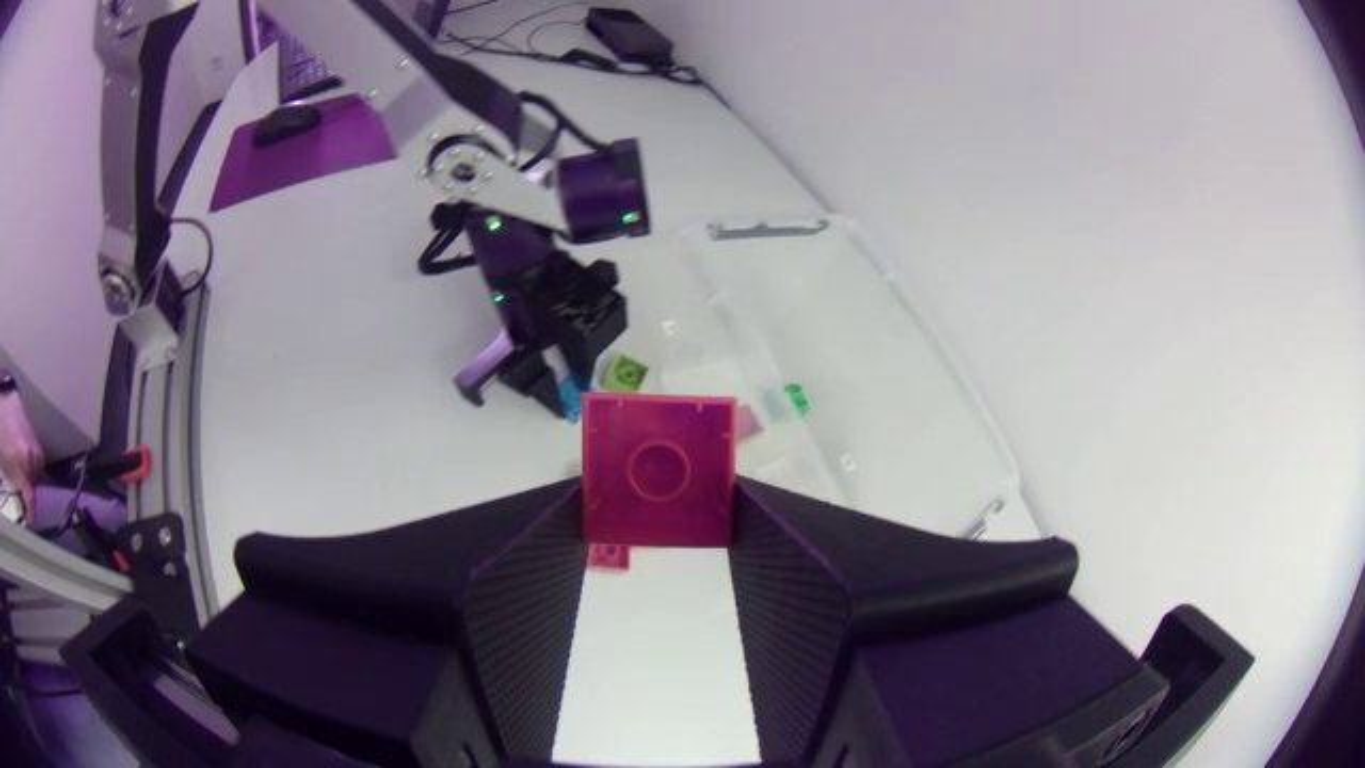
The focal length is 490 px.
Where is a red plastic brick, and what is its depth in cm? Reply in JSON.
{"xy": [655, 438], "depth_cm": 9.5}
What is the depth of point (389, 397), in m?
0.381
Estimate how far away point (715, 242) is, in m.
0.355
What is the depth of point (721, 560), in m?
0.384
